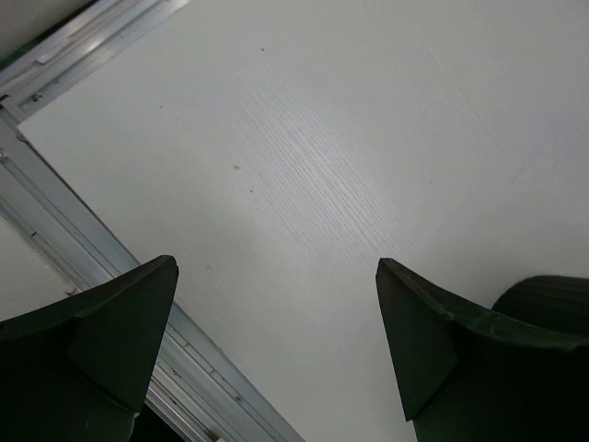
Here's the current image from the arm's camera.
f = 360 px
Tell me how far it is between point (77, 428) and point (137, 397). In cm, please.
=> around 3.2 centimeters
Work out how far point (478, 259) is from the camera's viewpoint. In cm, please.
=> around 42.2 centimeters
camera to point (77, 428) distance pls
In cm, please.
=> around 8.3 centimeters
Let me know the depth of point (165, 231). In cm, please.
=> around 35.5 centimeters
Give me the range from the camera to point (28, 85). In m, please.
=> around 0.336 meters
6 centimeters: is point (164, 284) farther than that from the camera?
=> yes
